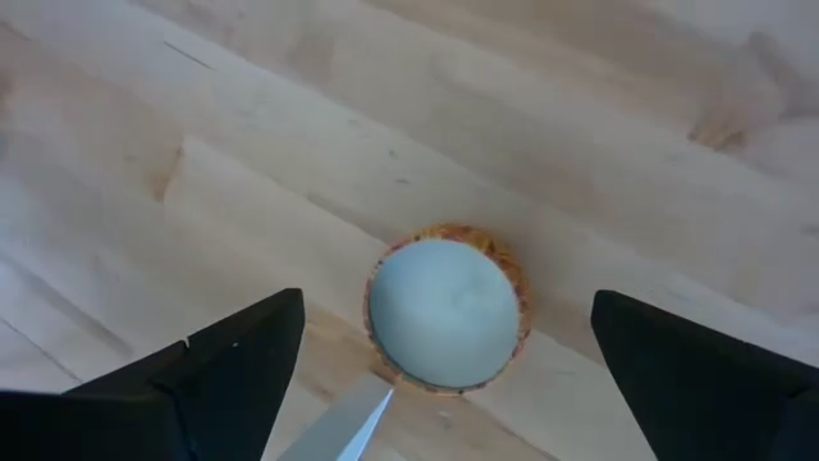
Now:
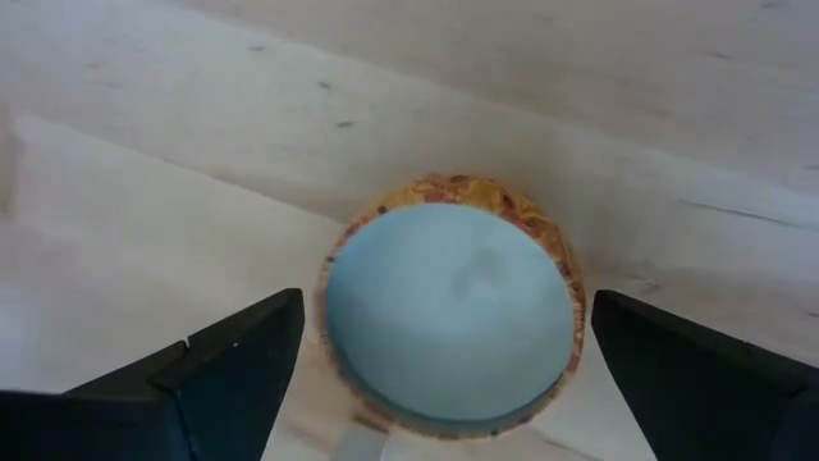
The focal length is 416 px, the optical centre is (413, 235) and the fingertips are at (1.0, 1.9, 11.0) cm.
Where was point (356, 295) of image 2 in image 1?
[389, 290]
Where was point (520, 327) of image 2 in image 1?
[487, 325]
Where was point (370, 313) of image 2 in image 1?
[398, 301]
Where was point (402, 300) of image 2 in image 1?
[419, 297]
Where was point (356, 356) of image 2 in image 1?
[381, 331]
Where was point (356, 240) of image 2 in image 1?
[397, 254]
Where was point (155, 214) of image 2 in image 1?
[262, 217]
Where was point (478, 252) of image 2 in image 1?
[470, 276]
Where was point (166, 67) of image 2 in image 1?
[292, 123]
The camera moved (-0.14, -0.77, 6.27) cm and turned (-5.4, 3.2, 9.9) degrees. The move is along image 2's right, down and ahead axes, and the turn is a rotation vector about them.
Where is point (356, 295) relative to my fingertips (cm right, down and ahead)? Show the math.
In image 1: (389, 290)
Lens distortion: small
Without the rotation = (389, 290) rotated by (5.4, -3.2, -9.9) degrees = (372, 256)
Parallax in y = 256 − 295 = -39 px
Pixels from centre = 256 − 235 = 21 px
Depth = (focal length × move down − pixels from centre × move ahead) / parallax = (416 × (-0.77) − 21 × 6.27) / (-39) = (-320.32 − 131.67) / (-39) = -451.99 / (-39) = 11.6 cm
Right of the camera = (x − centre x) × depth / focal length = (356 − 413) × 11.6 / 416 = -1.6 cm
Down from the camera = (y − centre y) × depth / focal length = (295 − 235) × 11.6 / 416 = 1.7 cm
From the fingertips = (right, down, depth) − fingertips = (-1.6, 1.7, 11.6) − (1.0, 1.9, 11.0) = (-2.6, -0.2, 0.6) cm
Between the fingers? maybe
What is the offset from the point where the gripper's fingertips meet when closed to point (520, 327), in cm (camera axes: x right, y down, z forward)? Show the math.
In image 1: (487, 325)
Lens distortion: small
Without the rotation = (487, 325) rotated by (5.4, -3.2, -9.9) degrees = (473, 273)
Parallax in y = 273 − 327 = -54 px
Pixels from centre = 273 − 235 = 38 px
Depth = (focal length × move down − pixels from centre × move ahead) / parallax = (416 × (-0.77) − 38 × 6.27) / (-54) = (-320.32 − 238.26) / (-54) = -558.58 / (-54) = 10.3 cm
Right of the camera = (x − centre x) × depth / focal length = (520 − 413) × 10.3 / 416 = 2.6 cm
Down from the camera = (y − centre y) × depth / focal length = (327 − 235) × 10.3 / 416 = 2.3 cm
From the fingertips = (right, down, depth) − fingertips = (2.6, 2.3, 10.3) − (1.0, 1.9, 11.0) = (1.6, 0.4, -0.7) cm
Between the fingers? yes
